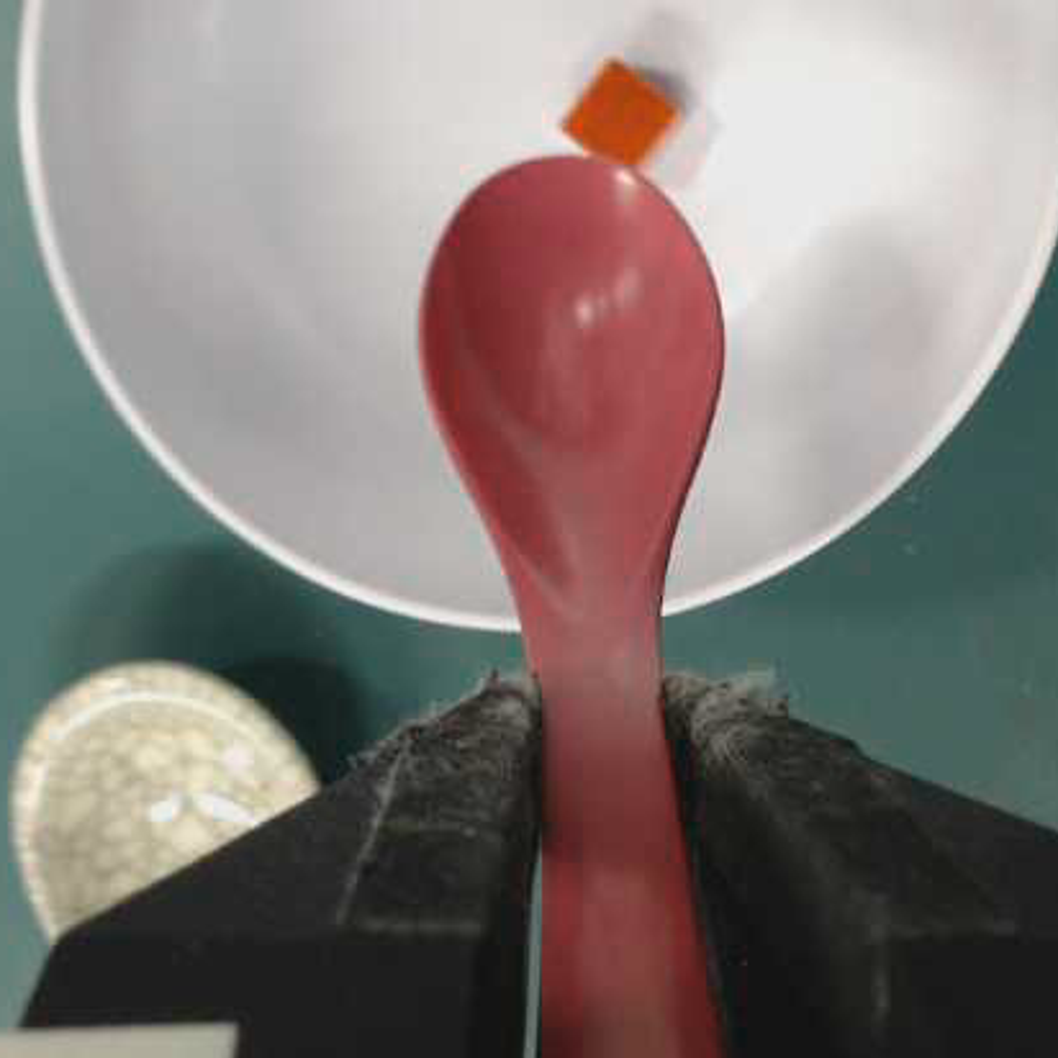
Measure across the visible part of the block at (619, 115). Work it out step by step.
Actual size ≈ 1.5 cm
Edges: (586, 93), (658, 142)
Apparent size = √((658 − 586)² + (142 − 93)²) = 87 px
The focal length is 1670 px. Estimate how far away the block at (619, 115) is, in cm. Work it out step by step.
Depth = focal length × actual size ÷ apparent size = 1670 × 1.5 ÷ 87 = 28.8 cm
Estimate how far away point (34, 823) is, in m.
0.33
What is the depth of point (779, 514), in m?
0.26
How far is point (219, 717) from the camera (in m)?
0.32
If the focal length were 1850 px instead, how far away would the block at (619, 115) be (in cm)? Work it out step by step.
Depth = focal length × actual size ÷ apparent size = 1850 × 1.5 ÷ 87 = 31.9 cm
